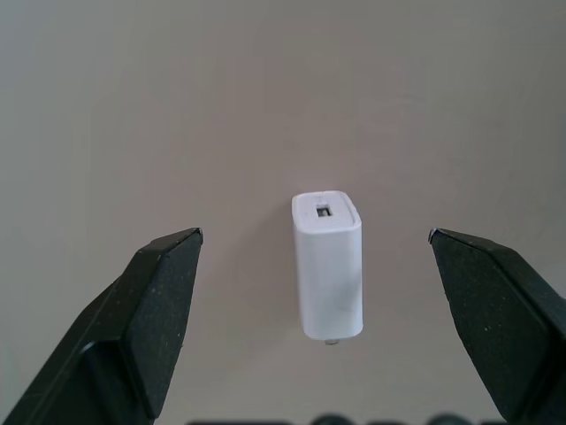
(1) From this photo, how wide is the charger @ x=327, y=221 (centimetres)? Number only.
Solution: 2.2
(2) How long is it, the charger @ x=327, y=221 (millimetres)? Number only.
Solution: 60
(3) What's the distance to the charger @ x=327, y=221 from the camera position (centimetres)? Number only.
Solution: 12.2
